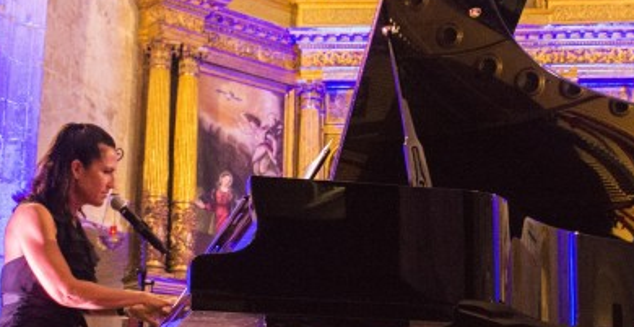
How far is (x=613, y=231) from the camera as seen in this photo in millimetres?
4501

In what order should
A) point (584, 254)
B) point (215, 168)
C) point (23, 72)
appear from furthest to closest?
point (215, 168) > point (23, 72) > point (584, 254)

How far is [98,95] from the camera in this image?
9332mm

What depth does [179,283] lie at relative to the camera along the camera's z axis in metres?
9.15

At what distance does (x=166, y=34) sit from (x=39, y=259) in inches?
261

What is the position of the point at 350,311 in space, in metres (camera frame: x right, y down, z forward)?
(0.09, 0.38, 2.88)

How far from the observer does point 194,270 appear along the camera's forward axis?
2824mm

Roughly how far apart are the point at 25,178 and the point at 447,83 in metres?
4.91

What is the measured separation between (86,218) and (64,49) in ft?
4.42

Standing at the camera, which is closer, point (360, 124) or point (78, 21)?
point (360, 124)

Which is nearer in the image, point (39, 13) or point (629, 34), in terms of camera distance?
point (39, 13)

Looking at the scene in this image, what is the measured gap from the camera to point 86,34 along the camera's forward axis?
9.30 metres

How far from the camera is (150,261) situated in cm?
921

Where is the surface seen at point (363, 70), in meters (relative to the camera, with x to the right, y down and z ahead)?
(0.16, -0.32, 3.93)

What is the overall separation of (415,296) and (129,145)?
23.1 feet

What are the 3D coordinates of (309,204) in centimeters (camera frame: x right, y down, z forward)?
(-2, 10, 290)

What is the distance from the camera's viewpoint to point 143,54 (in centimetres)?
990

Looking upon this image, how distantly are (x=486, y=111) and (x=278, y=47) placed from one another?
6436mm

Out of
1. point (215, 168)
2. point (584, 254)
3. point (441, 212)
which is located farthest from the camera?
point (215, 168)

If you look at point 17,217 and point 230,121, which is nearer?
point 17,217

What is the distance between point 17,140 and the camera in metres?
8.18

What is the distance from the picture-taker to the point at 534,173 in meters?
4.37

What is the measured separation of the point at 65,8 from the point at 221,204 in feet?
6.92
